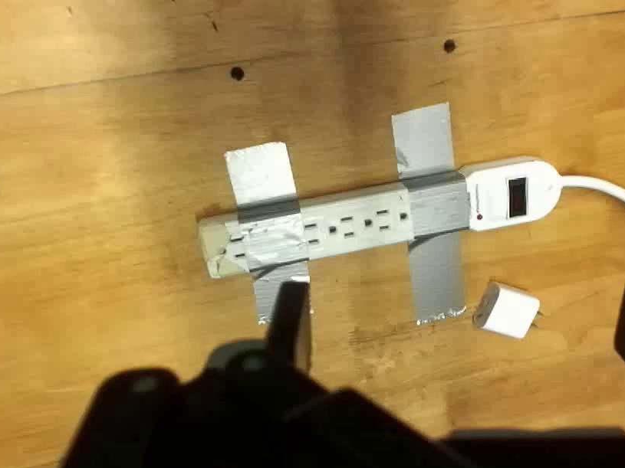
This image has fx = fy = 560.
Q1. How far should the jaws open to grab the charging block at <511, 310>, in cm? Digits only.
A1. 5.1

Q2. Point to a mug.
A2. can't see any mug

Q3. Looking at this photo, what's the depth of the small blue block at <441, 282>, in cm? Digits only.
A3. no small blue block in view

